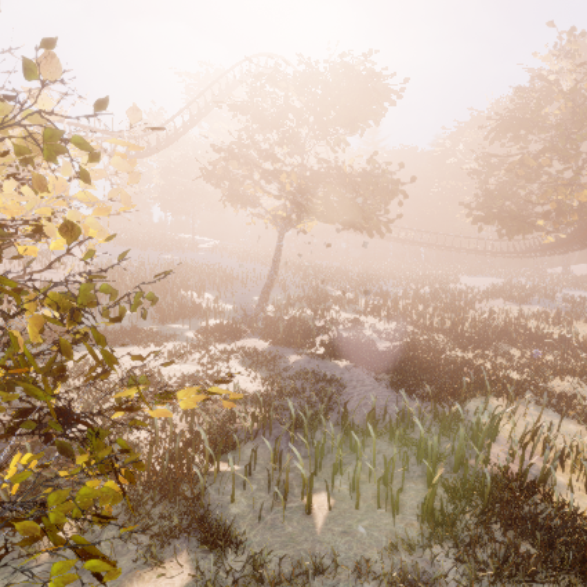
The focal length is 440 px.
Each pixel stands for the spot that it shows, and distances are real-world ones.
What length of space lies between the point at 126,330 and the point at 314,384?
10.1 metres

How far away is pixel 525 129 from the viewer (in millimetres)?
28797

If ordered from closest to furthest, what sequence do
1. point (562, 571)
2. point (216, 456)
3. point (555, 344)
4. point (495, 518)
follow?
point (562, 571), point (495, 518), point (216, 456), point (555, 344)

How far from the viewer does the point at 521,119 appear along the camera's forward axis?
2825 cm

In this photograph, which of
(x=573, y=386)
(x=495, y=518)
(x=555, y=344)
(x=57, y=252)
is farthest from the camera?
(x=57, y=252)

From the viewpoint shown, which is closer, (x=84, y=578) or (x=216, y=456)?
(x=84, y=578)

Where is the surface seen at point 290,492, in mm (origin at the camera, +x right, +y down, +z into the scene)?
(7, 4043, 9417)

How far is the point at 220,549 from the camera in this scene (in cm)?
743

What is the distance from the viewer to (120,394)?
12.0 feet

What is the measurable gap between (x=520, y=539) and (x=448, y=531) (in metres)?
1.22

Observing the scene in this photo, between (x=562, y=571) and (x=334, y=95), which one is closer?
(x=562, y=571)

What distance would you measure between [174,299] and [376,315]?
1308 centimetres

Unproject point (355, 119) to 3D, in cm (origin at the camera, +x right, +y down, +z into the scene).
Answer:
(350, -968, 2367)

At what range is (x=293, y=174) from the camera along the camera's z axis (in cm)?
2226

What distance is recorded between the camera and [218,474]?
33.4ft

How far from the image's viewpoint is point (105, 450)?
9.16ft

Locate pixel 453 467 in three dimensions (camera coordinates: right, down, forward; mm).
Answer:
(3733, 3991, 10067)

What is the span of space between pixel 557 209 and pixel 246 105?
68.6ft

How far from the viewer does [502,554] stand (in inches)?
288

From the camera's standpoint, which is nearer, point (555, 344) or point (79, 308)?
point (79, 308)

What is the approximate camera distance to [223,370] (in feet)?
58.2

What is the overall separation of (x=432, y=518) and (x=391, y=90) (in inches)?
911

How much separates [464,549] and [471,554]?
0.23 m
